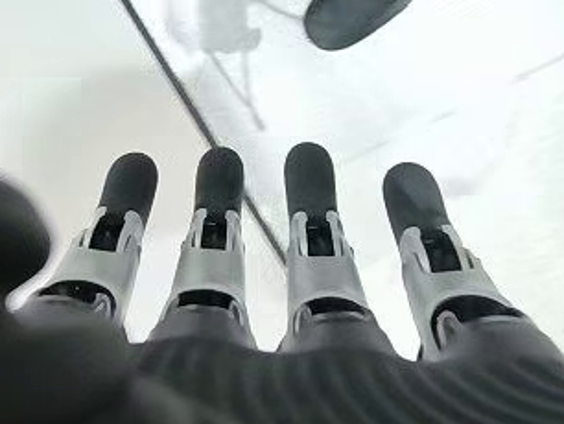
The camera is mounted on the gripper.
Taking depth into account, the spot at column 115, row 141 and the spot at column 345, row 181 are 30.0 cm apart.
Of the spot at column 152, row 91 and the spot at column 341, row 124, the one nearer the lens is the spot at column 152, row 91.
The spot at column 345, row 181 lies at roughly 59.0 cm from the camera.
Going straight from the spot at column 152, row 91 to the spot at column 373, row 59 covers 23.0 cm.
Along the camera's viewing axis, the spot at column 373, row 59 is 54.6 cm out.
